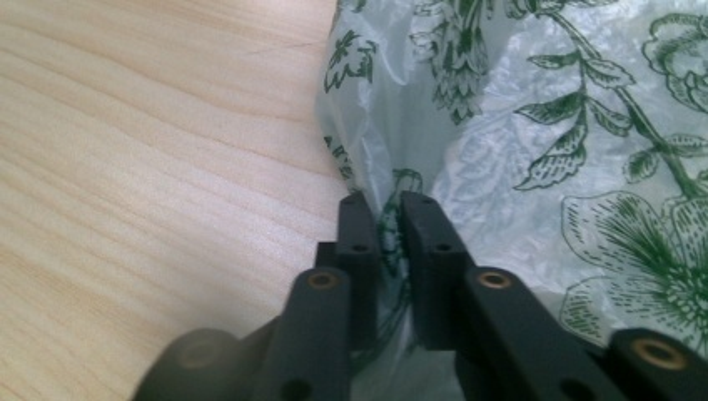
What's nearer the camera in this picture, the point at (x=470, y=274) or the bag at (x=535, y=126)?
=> the point at (x=470, y=274)
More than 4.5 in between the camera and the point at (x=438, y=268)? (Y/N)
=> N
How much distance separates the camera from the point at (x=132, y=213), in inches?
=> ~4.8 in
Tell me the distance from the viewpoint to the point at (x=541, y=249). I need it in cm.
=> ~9.1 cm
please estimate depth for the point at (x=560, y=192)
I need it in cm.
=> ~9.6 cm
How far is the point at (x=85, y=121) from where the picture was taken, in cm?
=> ~13.7 cm
